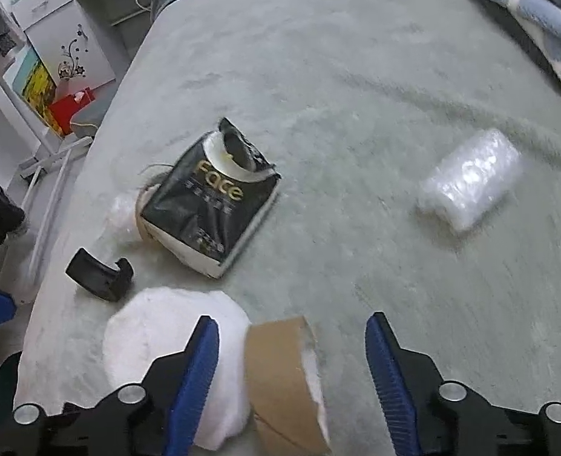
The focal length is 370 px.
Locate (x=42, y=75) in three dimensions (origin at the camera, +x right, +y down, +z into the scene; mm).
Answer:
(-1082, -683, 1322)

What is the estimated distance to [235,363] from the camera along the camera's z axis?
0.134 meters

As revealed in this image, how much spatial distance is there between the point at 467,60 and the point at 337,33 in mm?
153

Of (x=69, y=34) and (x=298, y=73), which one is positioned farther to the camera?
(x=69, y=34)

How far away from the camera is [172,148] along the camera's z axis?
0.299 meters

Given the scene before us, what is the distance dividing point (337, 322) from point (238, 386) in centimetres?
5.8

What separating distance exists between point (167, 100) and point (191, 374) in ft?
1.117

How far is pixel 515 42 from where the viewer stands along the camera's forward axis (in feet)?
0.949

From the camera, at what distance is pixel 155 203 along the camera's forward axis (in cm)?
18.8

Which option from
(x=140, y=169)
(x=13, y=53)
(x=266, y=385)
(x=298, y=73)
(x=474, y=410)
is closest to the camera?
(x=474, y=410)

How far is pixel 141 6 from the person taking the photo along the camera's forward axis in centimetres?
143.2

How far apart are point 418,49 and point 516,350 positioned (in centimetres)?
28.8

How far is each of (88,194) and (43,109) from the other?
140.4 centimetres

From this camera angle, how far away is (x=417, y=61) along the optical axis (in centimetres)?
29.5

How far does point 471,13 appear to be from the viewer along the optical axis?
350 millimetres

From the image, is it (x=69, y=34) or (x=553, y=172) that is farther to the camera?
(x=69, y=34)

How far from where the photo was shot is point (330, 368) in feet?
0.502

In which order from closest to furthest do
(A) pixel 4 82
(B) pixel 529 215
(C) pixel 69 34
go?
1. (B) pixel 529 215
2. (A) pixel 4 82
3. (C) pixel 69 34

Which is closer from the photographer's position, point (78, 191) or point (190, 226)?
point (190, 226)

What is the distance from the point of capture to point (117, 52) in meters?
1.531

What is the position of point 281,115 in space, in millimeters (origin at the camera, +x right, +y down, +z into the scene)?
(0, -89, 286)

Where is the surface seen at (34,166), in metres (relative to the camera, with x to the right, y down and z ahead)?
(-0.981, -0.242, 1.230)

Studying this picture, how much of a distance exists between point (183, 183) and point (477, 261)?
0.158m
